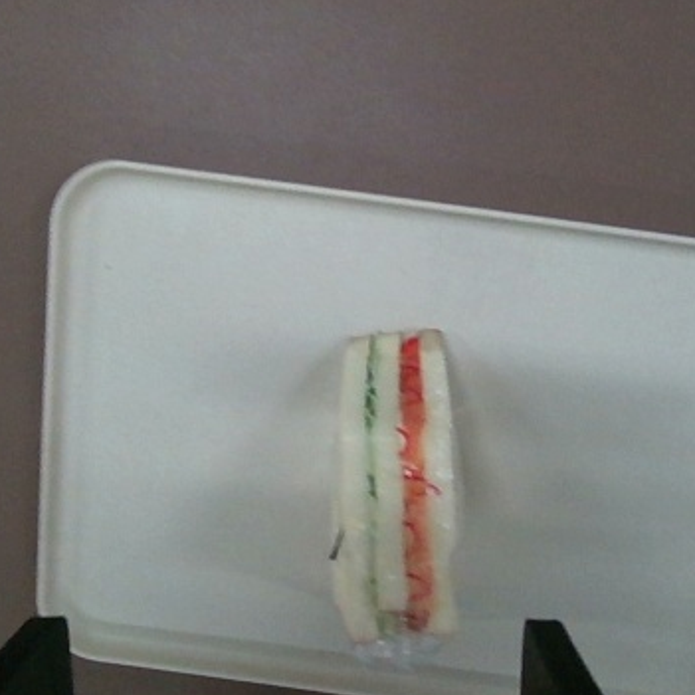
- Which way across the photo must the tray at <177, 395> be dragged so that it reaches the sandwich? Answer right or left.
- right
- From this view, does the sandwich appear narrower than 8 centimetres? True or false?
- true
